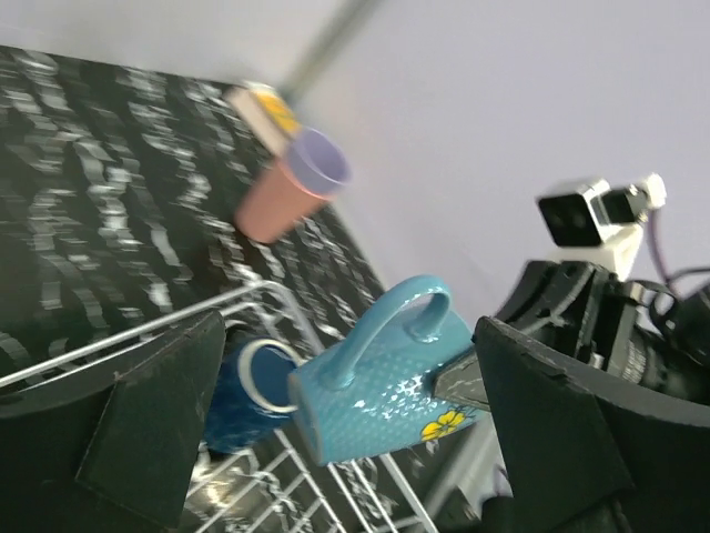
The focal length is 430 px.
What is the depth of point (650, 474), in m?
0.06
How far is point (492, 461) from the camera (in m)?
0.72
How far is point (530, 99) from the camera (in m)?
0.65
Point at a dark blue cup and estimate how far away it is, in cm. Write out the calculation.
Position in the image: (250, 405)
Endpoints: (241, 448), (271, 339)
Apparent size = √((271 − 241)² + (448 − 339)²) = 113 px
Real size ≈ 10.3 cm
Depth = focal length × real size ÷ apparent size = 430 × 10.3 ÷ 113 = 39.2 cm
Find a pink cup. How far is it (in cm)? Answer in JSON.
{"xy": [308, 174], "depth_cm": 51.1}
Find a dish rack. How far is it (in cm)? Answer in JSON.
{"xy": [237, 494], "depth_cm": 41.6}
